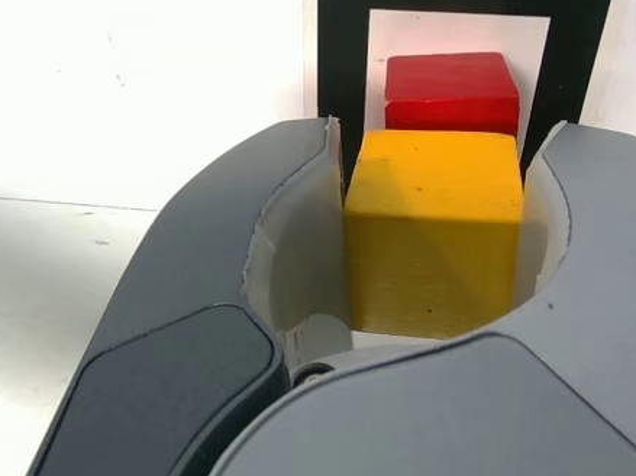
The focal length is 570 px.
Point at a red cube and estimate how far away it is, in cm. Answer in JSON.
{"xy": [441, 90], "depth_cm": 17.2}
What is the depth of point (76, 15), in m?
0.20
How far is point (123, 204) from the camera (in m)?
0.25
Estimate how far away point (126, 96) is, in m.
0.22
